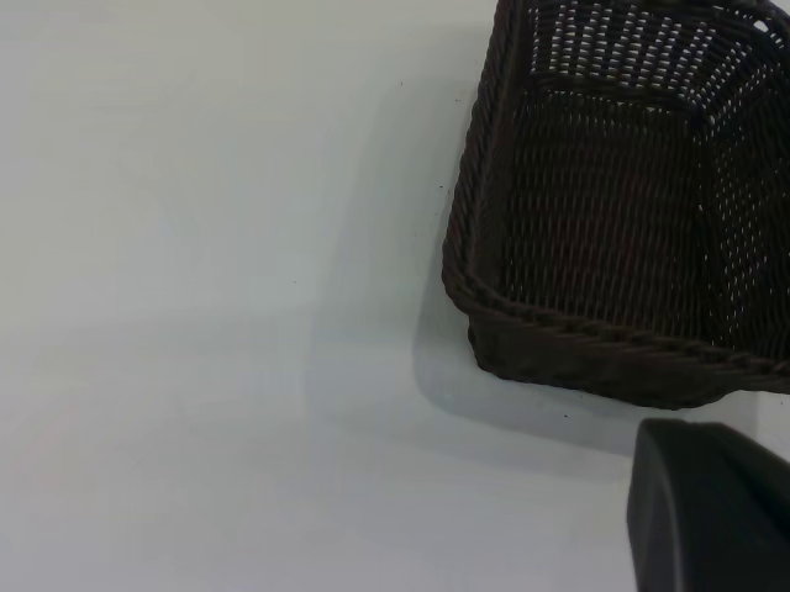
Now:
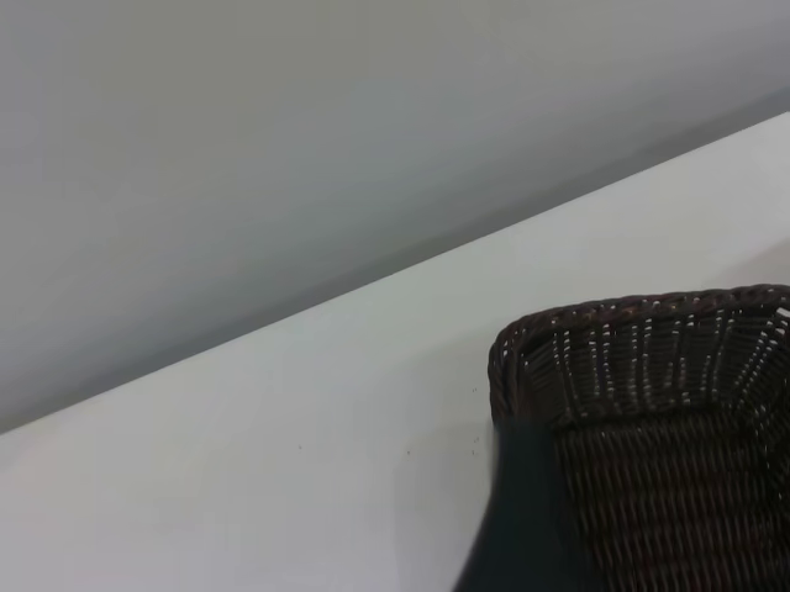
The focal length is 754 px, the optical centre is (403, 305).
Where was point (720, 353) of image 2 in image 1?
[696, 58]
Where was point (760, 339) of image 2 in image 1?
[734, 49]
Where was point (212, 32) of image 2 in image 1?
out of view
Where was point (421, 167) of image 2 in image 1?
out of view
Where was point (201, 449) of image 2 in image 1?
[221, 31]
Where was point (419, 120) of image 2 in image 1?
out of view
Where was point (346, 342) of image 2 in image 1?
out of view
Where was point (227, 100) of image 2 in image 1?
out of view
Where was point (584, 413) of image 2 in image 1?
[563, 89]
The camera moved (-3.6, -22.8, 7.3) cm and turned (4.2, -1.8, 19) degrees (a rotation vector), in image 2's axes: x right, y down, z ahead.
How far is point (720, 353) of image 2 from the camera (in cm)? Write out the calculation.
Same point in image 1: (696, 58)
Lens distortion: small
Corrected for the turn = (696, 58) rotated by (-4.2, 1.8, -19) degrees = (629, 31)
Parallax in y = 31 − 353 = -322 px
Pixels from centre = 31 − 305 = -274 px
Depth = (focal length × move down − pixels from centre × move ahead) / parallax = (754 × (-22.8) − (-274) × 7.3) / (-322) = (-17191.2 − (-2000.2)) / (-322) = -15191 / (-322) = 47.2 cm
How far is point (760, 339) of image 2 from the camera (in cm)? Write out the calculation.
Same point in image 1: (734, 49)
Lens distortion: small
Corrected for the turn = (734, 49) rotated by (-4.2, 1.8, -19) degrees = (661, 10)
Parallax in y = 10 − 339 = -329 px
Pixels from centre = 10 − 305 = -295 px
Depth = (focal length × move down − pixels from centre × move ahead) / parallax = (754 × (-22.8) − (-295) × 7.3) / (-329) = (-17191.2 − (-2153.5)) / (-329) = -15037.7 / (-329) = 45.7 cm
